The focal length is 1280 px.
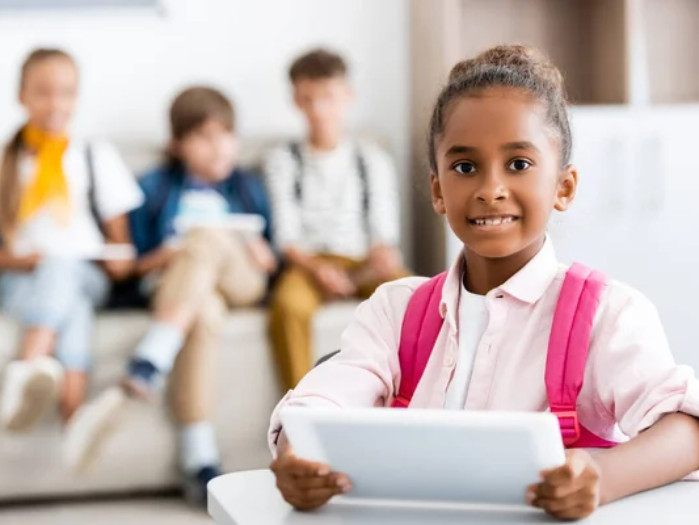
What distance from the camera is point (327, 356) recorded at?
4.60 ft

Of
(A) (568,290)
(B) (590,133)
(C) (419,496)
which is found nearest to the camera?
(C) (419,496)

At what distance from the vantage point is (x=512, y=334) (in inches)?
50.1

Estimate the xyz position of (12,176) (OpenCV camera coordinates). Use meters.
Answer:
(-0.87, -0.22, 3.31)

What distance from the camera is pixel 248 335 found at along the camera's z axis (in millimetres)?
3158

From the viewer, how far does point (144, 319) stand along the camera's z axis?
317cm

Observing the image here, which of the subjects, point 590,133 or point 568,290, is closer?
point 568,290

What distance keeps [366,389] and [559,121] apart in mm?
340

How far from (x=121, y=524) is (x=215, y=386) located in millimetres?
413

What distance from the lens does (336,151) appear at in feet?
11.6

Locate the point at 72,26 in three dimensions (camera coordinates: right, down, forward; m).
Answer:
(-0.82, -0.70, 3.80)

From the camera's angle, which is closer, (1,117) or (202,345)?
(202,345)

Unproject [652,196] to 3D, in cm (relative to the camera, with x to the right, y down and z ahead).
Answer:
(87, -19, 366)

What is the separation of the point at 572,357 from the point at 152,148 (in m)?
2.55

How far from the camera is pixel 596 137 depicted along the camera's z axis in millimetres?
3623

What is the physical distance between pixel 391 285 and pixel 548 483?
1.47 feet

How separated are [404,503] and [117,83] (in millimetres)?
2964

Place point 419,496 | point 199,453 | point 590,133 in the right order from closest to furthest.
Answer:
1. point 419,496
2. point 199,453
3. point 590,133

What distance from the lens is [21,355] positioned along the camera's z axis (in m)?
3.03

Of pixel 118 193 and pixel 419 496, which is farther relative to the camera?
pixel 118 193

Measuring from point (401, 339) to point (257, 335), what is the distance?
1854 mm

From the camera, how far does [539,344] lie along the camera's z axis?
1.25m

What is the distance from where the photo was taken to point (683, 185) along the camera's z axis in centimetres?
368
